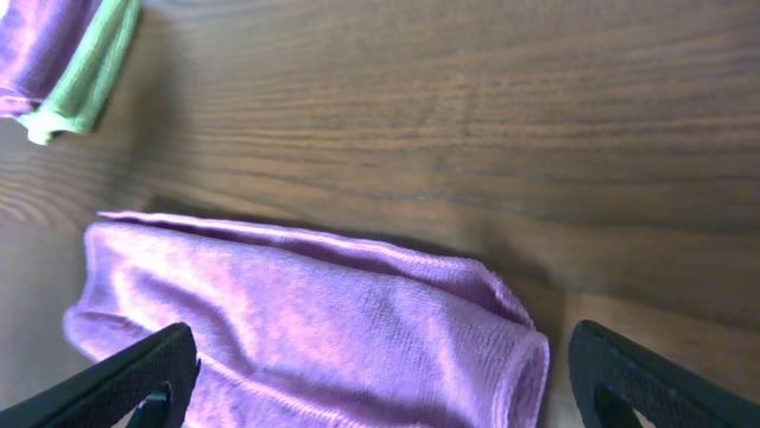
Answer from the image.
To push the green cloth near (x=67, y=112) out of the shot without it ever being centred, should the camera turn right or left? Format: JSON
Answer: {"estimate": "right"}
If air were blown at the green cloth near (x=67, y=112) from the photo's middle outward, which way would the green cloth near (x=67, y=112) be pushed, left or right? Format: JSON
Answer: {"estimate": "left"}
